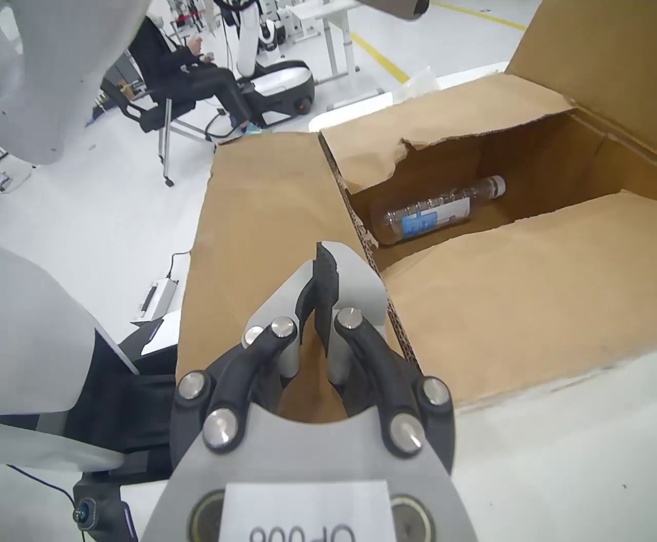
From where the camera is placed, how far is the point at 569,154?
0.704ft

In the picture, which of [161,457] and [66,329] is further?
[161,457]

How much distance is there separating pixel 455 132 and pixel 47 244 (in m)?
2.88

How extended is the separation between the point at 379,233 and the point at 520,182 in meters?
0.19

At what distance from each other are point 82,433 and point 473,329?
2.041 feet

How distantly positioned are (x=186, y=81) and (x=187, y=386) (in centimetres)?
229.8

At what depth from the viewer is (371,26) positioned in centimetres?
314.9

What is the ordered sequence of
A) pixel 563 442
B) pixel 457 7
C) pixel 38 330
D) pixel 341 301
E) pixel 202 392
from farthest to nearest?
pixel 457 7 > pixel 38 330 > pixel 563 442 > pixel 341 301 > pixel 202 392

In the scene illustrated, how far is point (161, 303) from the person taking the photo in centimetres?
118.9

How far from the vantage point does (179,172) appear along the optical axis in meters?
2.05

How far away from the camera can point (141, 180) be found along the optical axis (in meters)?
2.13

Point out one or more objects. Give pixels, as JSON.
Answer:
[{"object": "clear plastic bottle", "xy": [436, 210]}]

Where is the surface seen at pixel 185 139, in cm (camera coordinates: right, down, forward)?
(-128.5, -123.7, 241.3)

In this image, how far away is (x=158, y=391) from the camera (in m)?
0.60

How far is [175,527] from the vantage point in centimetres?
4.4

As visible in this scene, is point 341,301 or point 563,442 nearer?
point 341,301

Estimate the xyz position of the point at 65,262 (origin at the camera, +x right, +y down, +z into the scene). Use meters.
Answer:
(-1.793, -0.016, 1.713)

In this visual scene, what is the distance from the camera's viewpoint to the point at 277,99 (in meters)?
1.95
